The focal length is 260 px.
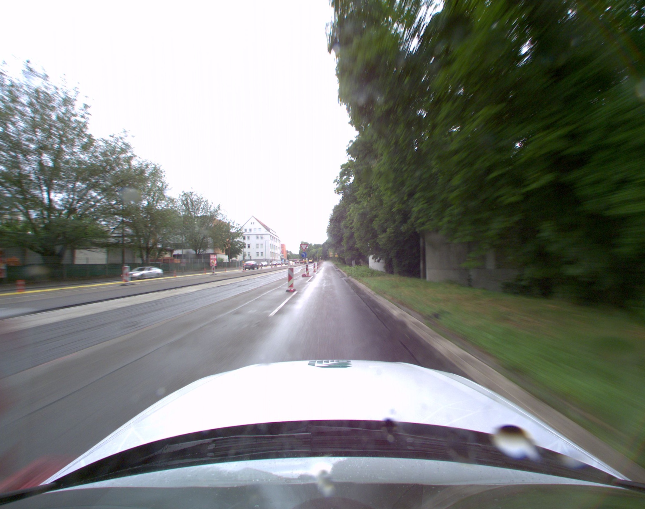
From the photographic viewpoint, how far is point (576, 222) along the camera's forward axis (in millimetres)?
6425

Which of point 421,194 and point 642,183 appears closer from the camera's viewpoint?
point 642,183

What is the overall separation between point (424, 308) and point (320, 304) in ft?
12.4

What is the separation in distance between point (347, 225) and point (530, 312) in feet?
116

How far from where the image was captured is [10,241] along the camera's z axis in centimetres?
2122

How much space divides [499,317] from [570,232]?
337 centimetres

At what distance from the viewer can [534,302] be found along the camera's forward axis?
706 cm

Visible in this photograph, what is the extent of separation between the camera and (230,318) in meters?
7.20

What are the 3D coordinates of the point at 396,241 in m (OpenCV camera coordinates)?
(5.84, -0.99, 20.66)

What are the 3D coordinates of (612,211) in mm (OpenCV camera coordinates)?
(4642, -669, 4140)

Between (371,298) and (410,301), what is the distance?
9.52 feet

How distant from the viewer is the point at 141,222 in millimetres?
27178

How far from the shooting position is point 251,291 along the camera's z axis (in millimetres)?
13725

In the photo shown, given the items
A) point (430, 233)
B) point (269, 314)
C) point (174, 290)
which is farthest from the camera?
point (430, 233)

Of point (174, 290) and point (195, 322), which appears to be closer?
point (195, 322)

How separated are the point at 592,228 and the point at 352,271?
18638 millimetres

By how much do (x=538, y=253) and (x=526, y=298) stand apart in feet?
9.40

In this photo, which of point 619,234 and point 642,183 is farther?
point 619,234

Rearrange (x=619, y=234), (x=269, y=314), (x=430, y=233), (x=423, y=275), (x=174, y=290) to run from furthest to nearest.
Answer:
1. (x=423, y=275)
2. (x=430, y=233)
3. (x=174, y=290)
4. (x=269, y=314)
5. (x=619, y=234)

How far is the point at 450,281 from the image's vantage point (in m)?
14.0

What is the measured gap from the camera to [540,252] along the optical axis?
9.29 metres

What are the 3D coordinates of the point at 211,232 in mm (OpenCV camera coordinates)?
(-21704, -4181, 51838)

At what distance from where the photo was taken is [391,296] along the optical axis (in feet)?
31.7
